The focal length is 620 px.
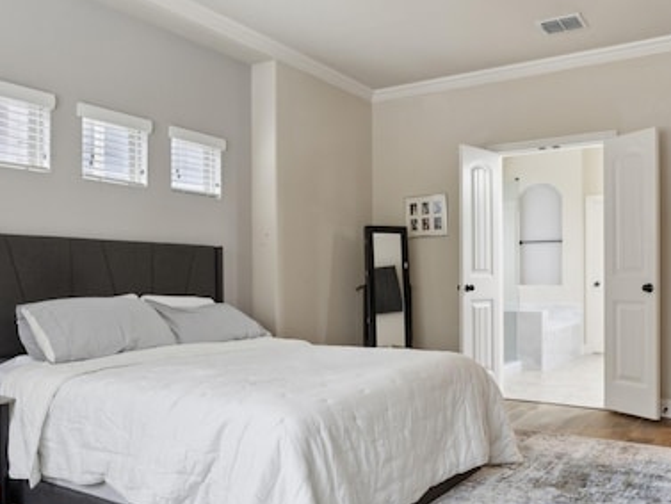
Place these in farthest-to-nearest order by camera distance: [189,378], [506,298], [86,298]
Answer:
1. [506,298]
2. [86,298]
3. [189,378]

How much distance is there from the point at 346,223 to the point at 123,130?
2104mm

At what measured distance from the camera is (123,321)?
3.29m

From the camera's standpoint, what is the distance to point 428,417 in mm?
2576

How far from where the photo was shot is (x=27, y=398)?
2.78m

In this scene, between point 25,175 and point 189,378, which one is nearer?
point 189,378

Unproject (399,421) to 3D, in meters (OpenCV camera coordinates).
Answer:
(0.26, 0.67, 2.38)

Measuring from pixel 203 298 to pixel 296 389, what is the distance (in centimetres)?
212

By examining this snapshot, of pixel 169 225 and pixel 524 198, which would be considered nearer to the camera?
pixel 169 225

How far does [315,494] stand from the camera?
1.94 metres

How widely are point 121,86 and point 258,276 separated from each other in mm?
1616

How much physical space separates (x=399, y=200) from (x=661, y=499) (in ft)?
12.0

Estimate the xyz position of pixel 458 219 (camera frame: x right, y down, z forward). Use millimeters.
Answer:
(1098, -283, 5382)

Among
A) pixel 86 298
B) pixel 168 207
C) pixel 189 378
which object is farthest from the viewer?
pixel 168 207

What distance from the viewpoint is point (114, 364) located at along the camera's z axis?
9.50 ft

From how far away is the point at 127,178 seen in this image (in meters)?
4.03

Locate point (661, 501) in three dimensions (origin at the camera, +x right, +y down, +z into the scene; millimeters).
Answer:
(1448, 1110, 2538)

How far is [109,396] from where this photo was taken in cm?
249

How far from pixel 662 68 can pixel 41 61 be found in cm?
406

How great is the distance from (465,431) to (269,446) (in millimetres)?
1240

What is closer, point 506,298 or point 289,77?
point 289,77

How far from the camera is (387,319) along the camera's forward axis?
5370 mm

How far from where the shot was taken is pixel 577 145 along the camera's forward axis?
15.7 ft
